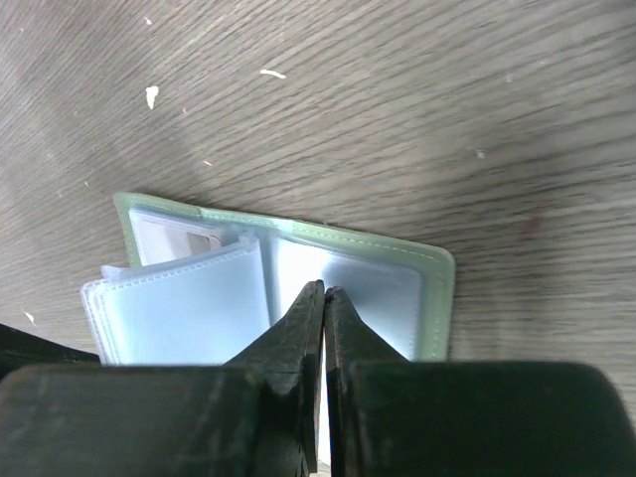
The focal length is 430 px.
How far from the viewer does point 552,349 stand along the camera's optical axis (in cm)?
11.5

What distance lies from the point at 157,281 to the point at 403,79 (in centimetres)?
9.5

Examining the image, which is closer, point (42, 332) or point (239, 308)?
point (239, 308)

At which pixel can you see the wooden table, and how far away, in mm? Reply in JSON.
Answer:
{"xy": [533, 120], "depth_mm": 100}

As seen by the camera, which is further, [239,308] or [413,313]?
[239,308]

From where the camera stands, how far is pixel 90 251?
25.4 centimetres

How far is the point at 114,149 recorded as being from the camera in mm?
204

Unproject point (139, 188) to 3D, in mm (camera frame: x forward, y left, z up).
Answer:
(203, 83, 23)

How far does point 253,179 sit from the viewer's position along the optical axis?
159mm

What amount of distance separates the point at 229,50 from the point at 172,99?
0.122 feet

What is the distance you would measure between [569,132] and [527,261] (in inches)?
1.34

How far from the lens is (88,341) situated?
0.989ft

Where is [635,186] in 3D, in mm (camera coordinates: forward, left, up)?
(92, -70, 12)

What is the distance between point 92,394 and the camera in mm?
34

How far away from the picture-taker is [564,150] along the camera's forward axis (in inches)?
3.85

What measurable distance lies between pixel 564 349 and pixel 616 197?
4.3 centimetres

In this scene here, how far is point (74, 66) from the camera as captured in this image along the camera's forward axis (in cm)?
20.0

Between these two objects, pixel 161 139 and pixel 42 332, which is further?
pixel 42 332
